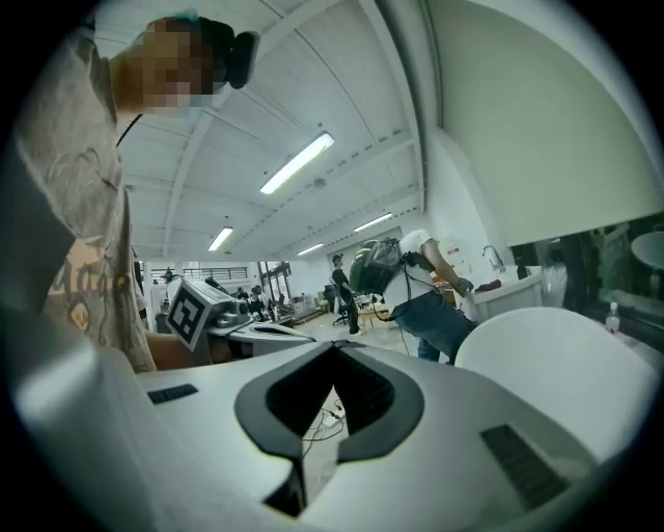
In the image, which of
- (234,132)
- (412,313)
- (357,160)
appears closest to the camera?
(412,313)

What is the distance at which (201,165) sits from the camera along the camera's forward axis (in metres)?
1.480

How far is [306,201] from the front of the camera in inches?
113.66

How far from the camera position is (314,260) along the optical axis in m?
5.311

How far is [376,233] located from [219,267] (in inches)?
206.80

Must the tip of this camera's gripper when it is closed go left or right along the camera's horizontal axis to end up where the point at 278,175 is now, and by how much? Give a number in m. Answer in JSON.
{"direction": "left", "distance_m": 0.688}

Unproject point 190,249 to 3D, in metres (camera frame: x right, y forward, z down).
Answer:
(-4.014, 3.516, -0.417)

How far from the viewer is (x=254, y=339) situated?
6.23 inches

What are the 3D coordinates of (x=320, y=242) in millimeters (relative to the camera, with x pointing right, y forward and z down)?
(-407, 4962, -705)

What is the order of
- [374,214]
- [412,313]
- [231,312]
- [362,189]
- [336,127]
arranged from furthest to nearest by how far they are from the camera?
[374,214], [362,189], [336,127], [412,313], [231,312]

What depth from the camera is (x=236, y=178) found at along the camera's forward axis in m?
1.948

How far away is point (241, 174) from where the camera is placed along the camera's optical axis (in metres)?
1.909

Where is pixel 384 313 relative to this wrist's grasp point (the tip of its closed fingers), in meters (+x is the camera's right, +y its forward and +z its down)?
(0.942, 2.592, 0.828)

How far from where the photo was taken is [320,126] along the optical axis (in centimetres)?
155.7

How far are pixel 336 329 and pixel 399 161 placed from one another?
4.059 metres

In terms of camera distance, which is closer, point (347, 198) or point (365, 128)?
point (365, 128)

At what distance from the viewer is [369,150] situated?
6.871ft

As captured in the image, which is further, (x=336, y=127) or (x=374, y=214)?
(x=374, y=214)

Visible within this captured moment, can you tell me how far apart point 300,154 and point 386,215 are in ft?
10.304

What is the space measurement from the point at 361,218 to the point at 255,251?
135.73 inches

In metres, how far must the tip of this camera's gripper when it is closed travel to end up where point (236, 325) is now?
0.138

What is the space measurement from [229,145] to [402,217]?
4756 mm

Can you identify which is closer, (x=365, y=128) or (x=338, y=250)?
(x=365, y=128)

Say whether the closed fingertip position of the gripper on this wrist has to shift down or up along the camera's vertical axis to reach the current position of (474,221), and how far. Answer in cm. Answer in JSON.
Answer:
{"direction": "up", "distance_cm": 54.1}

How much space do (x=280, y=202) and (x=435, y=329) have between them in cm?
320.1

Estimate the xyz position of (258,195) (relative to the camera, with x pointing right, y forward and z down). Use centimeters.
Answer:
(-133.2, 254.3, -124.0)

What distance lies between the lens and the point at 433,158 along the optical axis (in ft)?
6.176
